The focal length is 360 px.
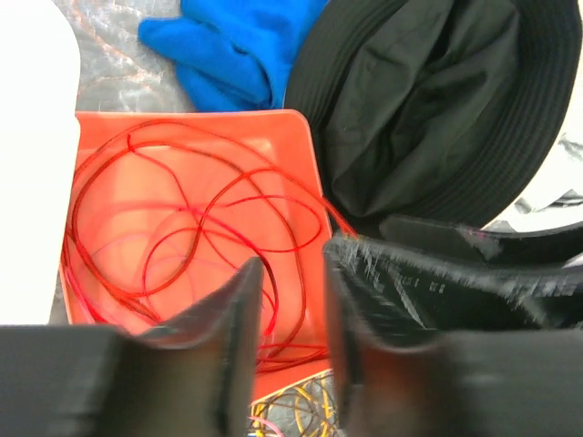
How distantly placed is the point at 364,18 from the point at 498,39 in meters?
0.113

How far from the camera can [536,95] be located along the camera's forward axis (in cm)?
27.6

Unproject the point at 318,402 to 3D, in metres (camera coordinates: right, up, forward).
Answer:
(0.019, -0.163, 0.315)

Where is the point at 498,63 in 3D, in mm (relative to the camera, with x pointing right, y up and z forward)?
(165, 128, 289)

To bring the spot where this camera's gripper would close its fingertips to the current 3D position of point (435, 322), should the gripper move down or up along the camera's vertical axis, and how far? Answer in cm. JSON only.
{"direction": "down", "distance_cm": 2.4}

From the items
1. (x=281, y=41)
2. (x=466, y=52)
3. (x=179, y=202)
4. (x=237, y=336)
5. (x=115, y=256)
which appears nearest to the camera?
(x=237, y=336)

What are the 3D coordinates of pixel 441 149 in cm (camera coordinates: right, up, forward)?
(12.5, 6.1, 30.7)

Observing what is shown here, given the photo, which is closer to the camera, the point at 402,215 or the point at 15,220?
the point at 15,220

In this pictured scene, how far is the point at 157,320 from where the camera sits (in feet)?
0.850

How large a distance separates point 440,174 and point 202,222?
0.694 ft

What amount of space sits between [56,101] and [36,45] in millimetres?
29

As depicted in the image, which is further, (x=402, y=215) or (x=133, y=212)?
(x=402, y=215)

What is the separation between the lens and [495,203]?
29.1cm

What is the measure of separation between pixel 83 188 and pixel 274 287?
0.166 m

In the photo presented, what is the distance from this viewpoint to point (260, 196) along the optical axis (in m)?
0.317

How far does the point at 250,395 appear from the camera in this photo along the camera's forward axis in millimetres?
107

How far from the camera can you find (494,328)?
0.428 feet

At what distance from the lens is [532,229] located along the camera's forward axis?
363 millimetres

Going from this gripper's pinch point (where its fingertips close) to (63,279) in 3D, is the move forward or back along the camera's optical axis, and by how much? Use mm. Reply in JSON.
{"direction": "forward", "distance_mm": 55}

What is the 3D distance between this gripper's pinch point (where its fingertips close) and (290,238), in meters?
0.178

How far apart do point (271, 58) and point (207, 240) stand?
0.162m

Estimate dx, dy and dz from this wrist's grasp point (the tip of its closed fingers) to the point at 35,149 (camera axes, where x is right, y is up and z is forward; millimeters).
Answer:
(-112, 49, 4)

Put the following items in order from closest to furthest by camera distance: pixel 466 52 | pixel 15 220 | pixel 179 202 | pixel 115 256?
pixel 15 220, pixel 115 256, pixel 179 202, pixel 466 52

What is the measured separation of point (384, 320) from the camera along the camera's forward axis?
80 millimetres

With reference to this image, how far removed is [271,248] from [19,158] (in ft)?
0.652

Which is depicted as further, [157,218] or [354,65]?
[354,65]

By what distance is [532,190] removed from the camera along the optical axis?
421 mm
